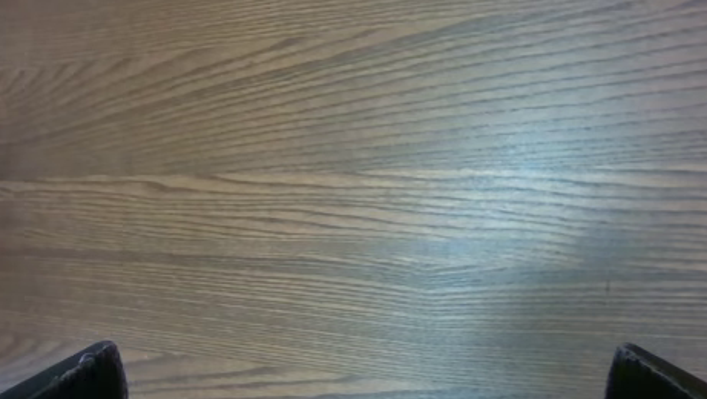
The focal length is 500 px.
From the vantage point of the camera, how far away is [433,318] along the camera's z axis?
0.384 metres

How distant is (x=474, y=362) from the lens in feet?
1.220

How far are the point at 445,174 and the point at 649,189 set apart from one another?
0.143m

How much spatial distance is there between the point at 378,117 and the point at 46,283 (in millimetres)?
380

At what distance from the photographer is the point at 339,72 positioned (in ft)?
1.386

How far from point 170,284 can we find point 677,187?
0.420 meters

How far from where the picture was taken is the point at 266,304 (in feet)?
1.410

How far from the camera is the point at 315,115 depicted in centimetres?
42.7

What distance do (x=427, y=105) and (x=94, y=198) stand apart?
0.342 m

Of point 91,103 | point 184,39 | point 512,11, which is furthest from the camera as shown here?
point 91,103

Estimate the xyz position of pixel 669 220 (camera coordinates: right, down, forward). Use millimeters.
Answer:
(218, 14, 336)

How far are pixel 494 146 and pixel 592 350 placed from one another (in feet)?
0.530

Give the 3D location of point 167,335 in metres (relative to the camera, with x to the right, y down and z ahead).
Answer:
(-0.169, 0.124, 0.460)

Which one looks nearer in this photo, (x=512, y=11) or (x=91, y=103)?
(x=512, y=11)

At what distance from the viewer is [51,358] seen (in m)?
0.502

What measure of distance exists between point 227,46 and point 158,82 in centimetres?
8.1

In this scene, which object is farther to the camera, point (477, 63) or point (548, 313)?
point (477, 63)

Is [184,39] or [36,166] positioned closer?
[184,39]

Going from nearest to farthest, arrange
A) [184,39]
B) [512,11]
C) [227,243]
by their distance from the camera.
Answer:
1. [512,11]
2. [227,243]
3. [184,39]

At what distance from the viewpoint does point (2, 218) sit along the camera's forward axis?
538mm

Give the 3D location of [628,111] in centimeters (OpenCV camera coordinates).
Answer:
(19.7, -6.3, 34.9)

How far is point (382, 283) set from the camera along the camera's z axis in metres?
0.399

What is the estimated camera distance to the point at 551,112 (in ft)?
1.199
